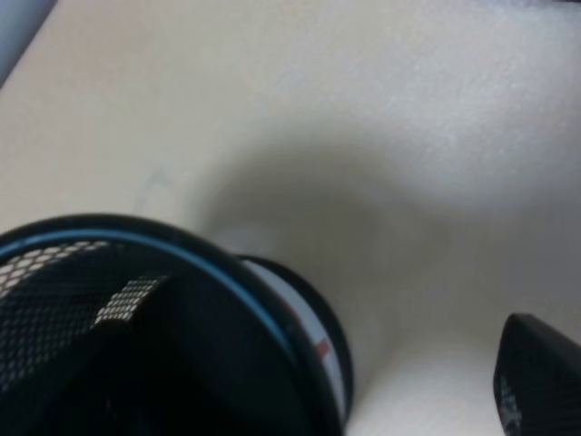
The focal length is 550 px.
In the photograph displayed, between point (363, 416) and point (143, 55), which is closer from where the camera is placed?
point (363, 416)

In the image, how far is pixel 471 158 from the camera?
19.0 centimetres

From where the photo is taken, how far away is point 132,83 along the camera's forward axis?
213 millimetres

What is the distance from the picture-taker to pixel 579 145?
0.185 meters

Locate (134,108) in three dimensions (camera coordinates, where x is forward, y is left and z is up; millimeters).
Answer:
(212, 59, 41)

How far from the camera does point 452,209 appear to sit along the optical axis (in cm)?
18.9

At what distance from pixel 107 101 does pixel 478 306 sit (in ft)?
0.508

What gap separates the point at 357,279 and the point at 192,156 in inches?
2.98

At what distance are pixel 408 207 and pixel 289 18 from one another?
3.25 inches

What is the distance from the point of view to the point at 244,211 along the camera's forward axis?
201mm

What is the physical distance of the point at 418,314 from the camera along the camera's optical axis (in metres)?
0.187

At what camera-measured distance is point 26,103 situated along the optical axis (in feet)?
0.722

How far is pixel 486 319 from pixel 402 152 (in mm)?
63

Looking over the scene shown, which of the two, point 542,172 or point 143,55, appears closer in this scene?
point 542,172

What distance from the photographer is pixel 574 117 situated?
186 millimetres

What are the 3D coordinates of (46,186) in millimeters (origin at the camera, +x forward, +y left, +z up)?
(215, 94, 11)

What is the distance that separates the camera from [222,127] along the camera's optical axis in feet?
0.674

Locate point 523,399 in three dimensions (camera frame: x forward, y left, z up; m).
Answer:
(0.100, -0.042, -0.033)

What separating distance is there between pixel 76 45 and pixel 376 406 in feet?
0.574
